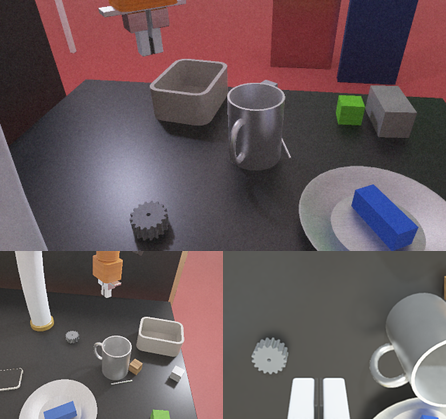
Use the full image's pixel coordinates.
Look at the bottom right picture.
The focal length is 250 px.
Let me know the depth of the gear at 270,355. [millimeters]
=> 333 mm
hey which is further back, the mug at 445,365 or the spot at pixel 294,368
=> the spot at pixel 294,368
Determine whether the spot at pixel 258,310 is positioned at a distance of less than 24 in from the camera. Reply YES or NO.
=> YES
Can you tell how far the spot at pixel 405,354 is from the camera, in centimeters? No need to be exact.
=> 27 cm
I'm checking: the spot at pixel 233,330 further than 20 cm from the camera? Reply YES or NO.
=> YES
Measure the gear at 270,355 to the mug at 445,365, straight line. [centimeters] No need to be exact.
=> 23 cm
